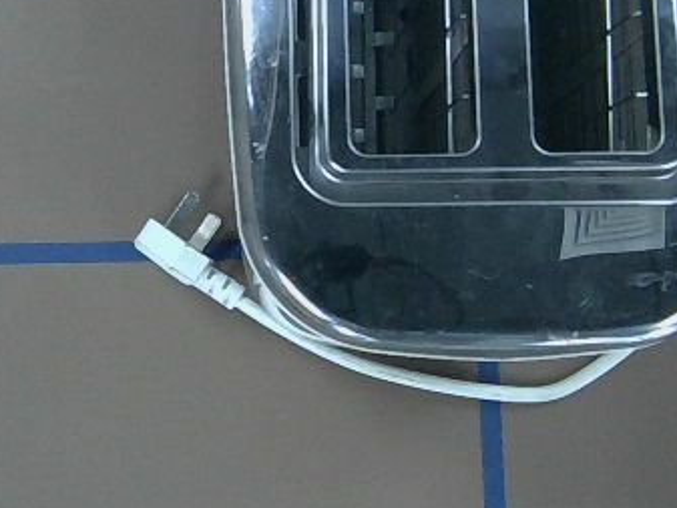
Input: What's the camera's distance to the point at (258, 312)?
A) 87.8 centimetres
B) 173.7 centimetres
C) 44.3 centimetres
D) 343.9 centimetres
Output: C
Input: What's the camera's distance to the point at (497, 302)?
A) 14.2 centimetres
B) 52.6 centimetres
C) 101.3 centimetres
D) 27.3 centimetres
Output: D
Input: What's the camera's distance to the point at (459, 458)?
A) 436.9 centimetres
B) 204.9 centimetres
C) 45.1 centimetres
D) 96.1 centimetres
Output: C
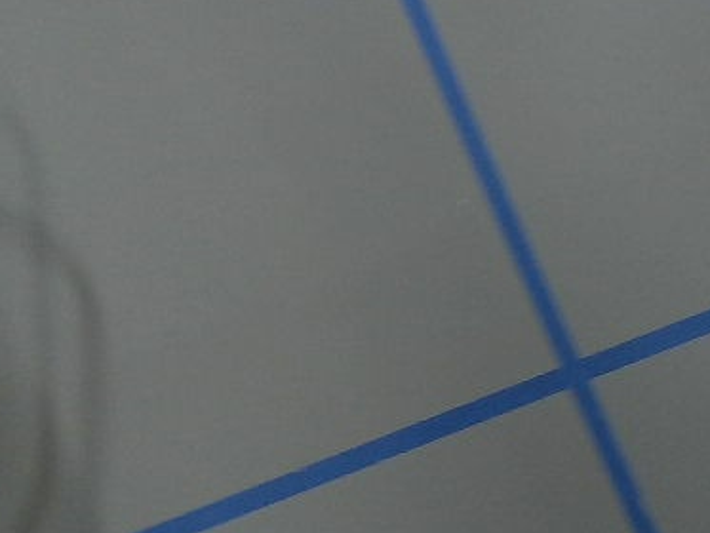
Input: What's the camera's distance to the point at (202, 139)?
A) 63.0 centimetres
B) 44.0 centimetres
Output: B
Input: What's the camera's distance to the point at (267, 429)?
A) 41.9 centimetres
B) 28.8 centimetres
Output: A
Input: What's the camera's distance to the point at (25, 406)?
A) 20.2 centimetres
B) 43.9 centimetres
Output: B
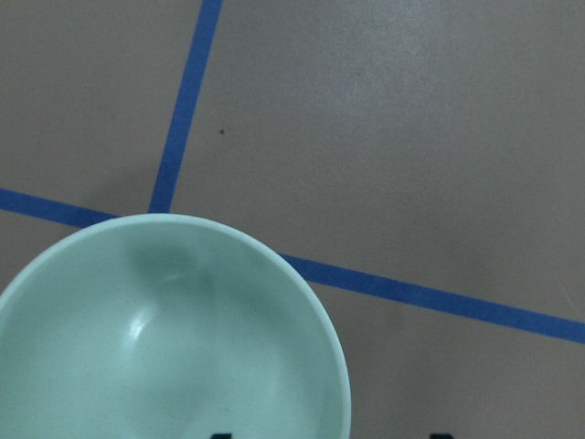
Input: What's the camera's distance to the point at (489, 392)?
A) 10.7 centimetres
B) 20.4 centimetres
C) 5.6 centimetres
D) 38.8 centimetres
Output: B
Input: What's the camera's distance to the point at (42, 112)?
A) 20.5 centimetres
B) 40.4 centimetres
Output: A
Input: What's the camera's distance to the point at (85, 53)?
A) 12.5 centimetres
B) 20.7 centimetres
Output: B
